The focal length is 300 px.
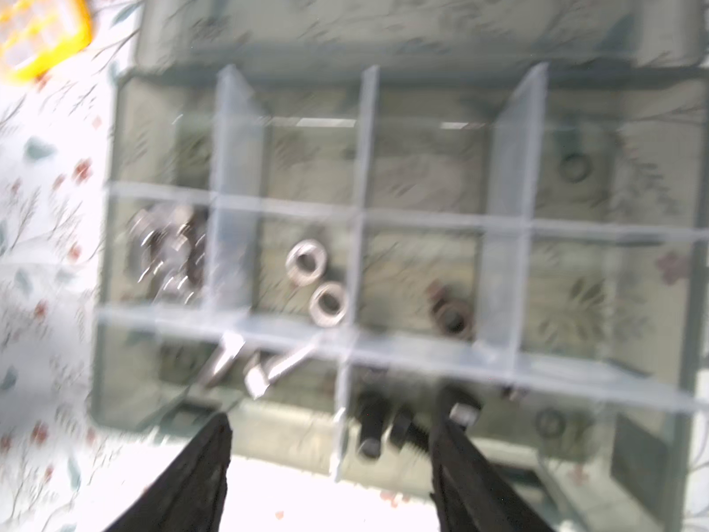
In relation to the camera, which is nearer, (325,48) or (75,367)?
(325,48)

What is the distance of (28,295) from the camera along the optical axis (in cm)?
22.1

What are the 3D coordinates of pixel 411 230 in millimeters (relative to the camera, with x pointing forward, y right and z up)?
(193, 35, 21)

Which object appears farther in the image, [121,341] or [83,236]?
[83,236]

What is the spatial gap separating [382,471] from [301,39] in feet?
0.902

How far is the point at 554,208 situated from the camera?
0.187 metres

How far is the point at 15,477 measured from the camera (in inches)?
8.86

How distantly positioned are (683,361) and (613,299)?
4.7cm

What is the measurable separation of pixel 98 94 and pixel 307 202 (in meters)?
0.187

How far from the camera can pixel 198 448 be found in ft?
0.237

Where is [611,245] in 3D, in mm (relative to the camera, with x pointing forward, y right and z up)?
(183, 145, 11)

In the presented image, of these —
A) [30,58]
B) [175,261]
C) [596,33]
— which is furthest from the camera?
[30,58]

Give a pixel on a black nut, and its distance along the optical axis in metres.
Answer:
(450, 317), 0.190 metres

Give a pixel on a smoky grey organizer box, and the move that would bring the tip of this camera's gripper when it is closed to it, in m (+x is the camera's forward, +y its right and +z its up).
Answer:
(105,368), offset (0.074, -0.141, -0.009)

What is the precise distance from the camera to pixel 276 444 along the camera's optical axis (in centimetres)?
20.6

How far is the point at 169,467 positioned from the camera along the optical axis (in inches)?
2.58

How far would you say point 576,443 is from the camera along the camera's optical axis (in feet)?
0.615

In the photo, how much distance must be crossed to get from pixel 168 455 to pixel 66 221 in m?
0.188

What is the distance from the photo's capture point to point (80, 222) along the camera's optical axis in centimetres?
21.6
